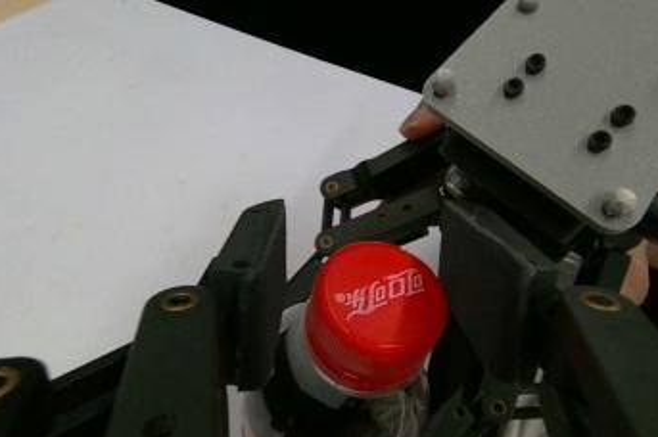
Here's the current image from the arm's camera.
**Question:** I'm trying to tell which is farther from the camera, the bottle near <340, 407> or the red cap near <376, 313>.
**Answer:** bottle

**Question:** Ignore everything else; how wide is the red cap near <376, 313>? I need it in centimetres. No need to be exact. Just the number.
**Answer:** 3

